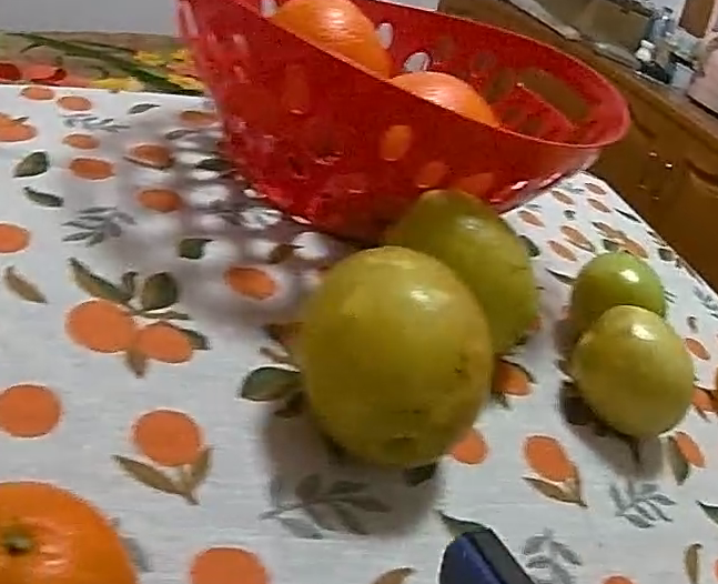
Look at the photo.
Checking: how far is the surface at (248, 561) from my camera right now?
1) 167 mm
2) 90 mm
1)

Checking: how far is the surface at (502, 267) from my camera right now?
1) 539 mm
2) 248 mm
2)

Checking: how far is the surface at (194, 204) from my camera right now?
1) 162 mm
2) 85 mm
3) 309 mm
3)

